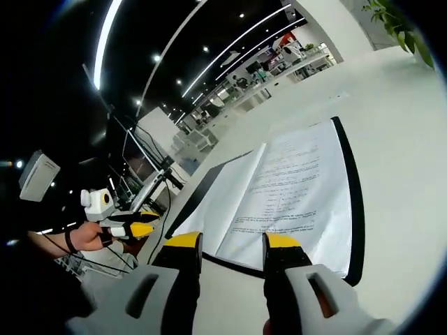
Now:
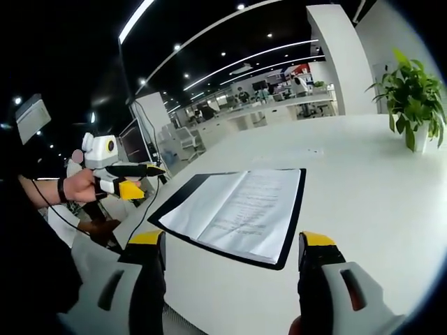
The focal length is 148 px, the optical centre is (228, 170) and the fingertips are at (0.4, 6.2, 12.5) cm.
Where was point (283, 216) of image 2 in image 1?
[339, 185]
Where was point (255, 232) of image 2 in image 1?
[300, 226]
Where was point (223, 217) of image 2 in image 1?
[246, 213]
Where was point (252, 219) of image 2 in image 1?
[290, 205]
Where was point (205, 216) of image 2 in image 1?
[223, 218]
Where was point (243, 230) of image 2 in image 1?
[280, 228]
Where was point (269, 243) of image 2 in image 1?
[331, 243]
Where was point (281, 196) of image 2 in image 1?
[322, 158]
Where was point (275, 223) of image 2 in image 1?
[330, 201]
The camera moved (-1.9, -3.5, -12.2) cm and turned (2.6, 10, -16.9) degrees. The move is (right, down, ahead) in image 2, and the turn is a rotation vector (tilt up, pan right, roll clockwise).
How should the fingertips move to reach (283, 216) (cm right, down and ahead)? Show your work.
Match in image 1: (339, 185)
Lens distortion: too large to triangulate
Depth by eye ≈ 28.4 cm
Right of the camera ≈ 11.5 cm
Down from the camera ≈ 9.5 cm
Offset = (right, down, depth) - fingertips = (11.5, 9.5, 28.4) - (0.4, 6.2, 12.5) = (11.1, 3.3, 15.9) cm
Between the fingers? no
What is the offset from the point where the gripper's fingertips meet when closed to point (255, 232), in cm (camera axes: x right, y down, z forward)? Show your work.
Match in image 1: (300, 226)
Lens distortion: too large to triangulate
Depth by eye ≈ 27.3 cm
Right of the camera ≈ 5.2 cm
Down from the camera ≈ 12.2 cm
Offset = (right, down, depth) - fingertips = (5.2, 12.2, 27.3) - (0.4, 6.2, 12.5) = (4.8, 6.0, 14.8) cm
Between the fingers? no
